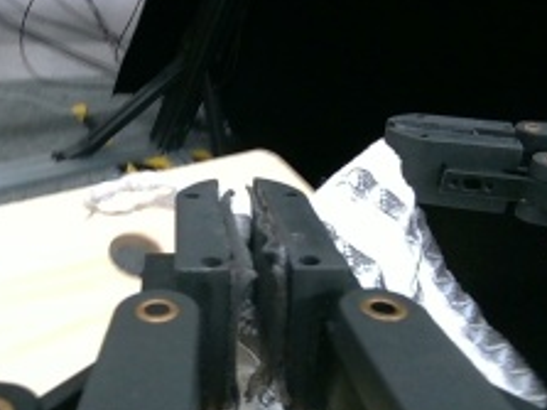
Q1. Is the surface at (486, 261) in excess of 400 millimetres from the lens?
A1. yes

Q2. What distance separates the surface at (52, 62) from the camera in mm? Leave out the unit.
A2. 1666

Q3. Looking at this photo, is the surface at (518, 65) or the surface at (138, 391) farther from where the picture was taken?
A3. surface at (518, 65)

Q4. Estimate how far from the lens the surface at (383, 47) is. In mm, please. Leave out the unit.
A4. 1144

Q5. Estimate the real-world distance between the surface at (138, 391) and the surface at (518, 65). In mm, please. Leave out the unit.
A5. 1074

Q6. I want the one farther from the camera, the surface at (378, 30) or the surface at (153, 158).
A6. surface at (153, 158)

